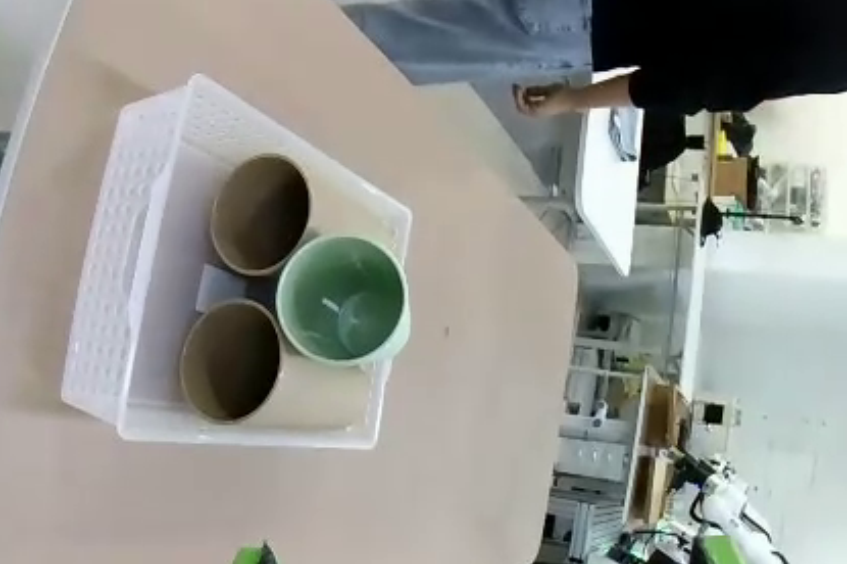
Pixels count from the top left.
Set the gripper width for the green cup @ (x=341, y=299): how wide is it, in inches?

Around 3 inches, I'd say.

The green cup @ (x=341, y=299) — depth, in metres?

Close to 0.52 metres.

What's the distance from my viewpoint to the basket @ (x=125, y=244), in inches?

Roughly 16 inches from the viewpoint.

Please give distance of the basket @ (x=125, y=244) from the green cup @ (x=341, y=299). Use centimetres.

They're about 16 centimetres apart.

